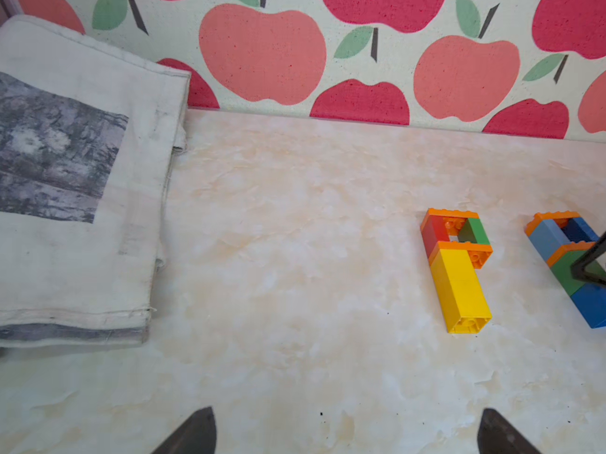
### What's the straight-line gap from fingertip to the green brick at (473, 234) in millimeters?
316 millimeters.

### Relative to where the hand is now, is the yellow brick at (463, 304) left or right?
Right.

### Is the orange-and-blue block at (561, 234) left or right of the robot hand?
Right.

### In this image, how far are the gripper's fingertips from the blue brick at (604, 306) in millimeters?
357 millimeters.

### How far ahead, along the approach direction, is the yellow brick at (463, 304) from the gripper fingers in millimeters?
182 millimeters.

### Robot, how far forward along the gripper's axis is the orange-and-blue block at (561, 234) from your fingertips in millimeters?
288 millimeters.

